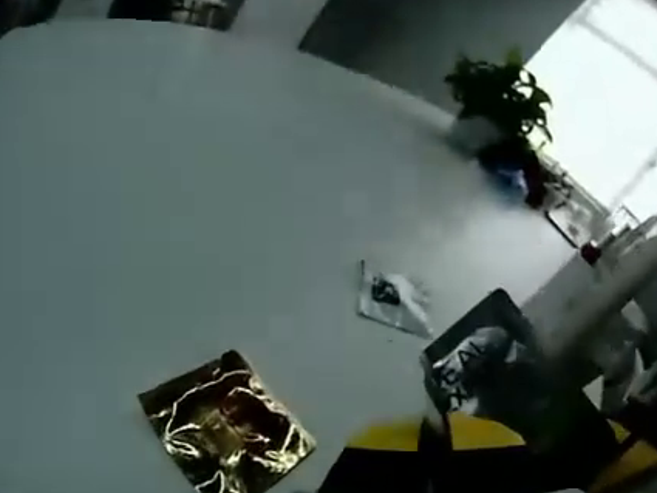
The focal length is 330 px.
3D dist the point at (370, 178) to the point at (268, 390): 0.31 m
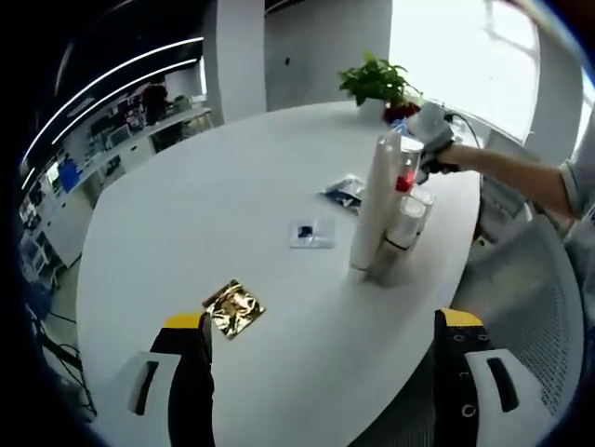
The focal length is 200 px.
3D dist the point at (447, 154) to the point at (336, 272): 0.27 m
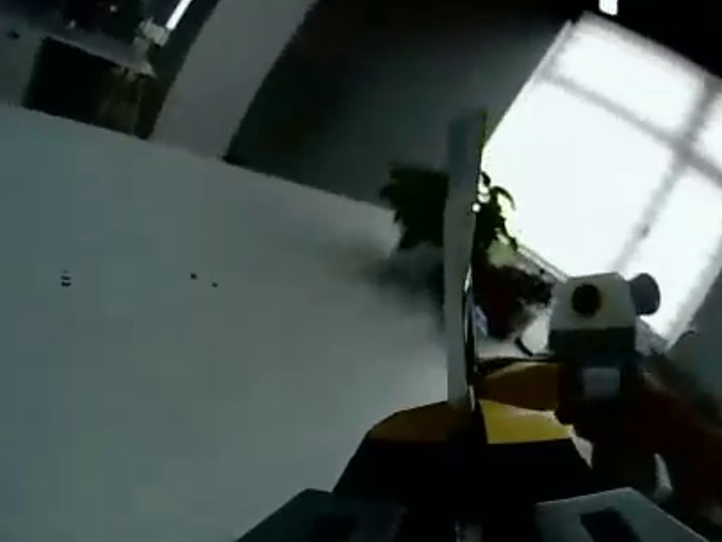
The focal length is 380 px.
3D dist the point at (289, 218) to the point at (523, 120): 1.95 m
